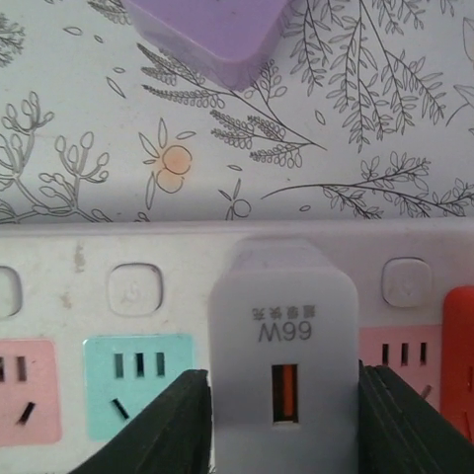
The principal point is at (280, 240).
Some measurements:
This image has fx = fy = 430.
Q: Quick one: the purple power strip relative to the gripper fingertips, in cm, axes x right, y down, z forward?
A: (-2.0, -9.4, 2.7)
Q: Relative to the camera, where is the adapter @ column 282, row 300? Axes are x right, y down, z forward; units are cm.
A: (0.0, 1.1, 7.9)
